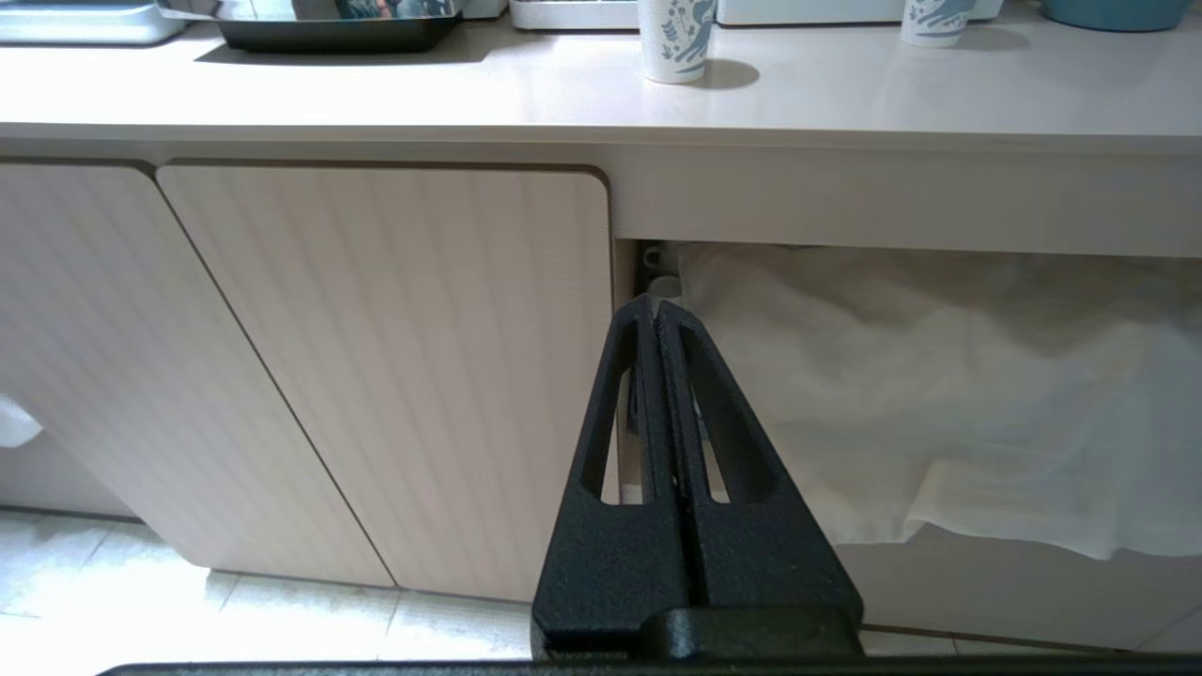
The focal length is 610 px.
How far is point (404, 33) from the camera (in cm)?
59.3
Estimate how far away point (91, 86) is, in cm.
58.1
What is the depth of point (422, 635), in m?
1.073
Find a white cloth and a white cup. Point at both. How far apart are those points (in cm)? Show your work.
White cloth: pixel (970, 383), depth ≈ 73.3 cm
White cup: pixel (682, 29), depth ≈ 49.2 cm
Gap in the image plane ≈ 48.5 cm
Depth gap = 73.3 − 49.2 = 24.1 cm
Distance = √(gap in the image plane² + depth gap²) = √(48.5² + 24.1²) = 54.2 cm
